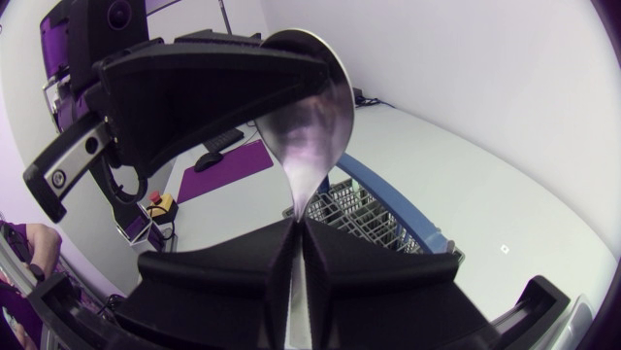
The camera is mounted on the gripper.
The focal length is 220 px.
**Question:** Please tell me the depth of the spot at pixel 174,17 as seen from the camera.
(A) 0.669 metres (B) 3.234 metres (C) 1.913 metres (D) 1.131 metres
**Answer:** C

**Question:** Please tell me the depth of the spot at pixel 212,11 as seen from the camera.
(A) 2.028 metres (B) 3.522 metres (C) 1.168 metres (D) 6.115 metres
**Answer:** A

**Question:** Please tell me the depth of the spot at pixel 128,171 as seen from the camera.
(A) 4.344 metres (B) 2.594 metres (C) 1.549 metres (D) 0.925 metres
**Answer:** C

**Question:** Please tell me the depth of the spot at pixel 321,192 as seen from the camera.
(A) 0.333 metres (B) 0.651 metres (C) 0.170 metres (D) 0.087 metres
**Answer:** A

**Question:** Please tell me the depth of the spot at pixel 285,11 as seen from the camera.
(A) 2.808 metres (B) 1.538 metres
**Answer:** B

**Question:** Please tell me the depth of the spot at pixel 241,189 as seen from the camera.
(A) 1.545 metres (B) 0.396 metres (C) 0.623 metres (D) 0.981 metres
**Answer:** C

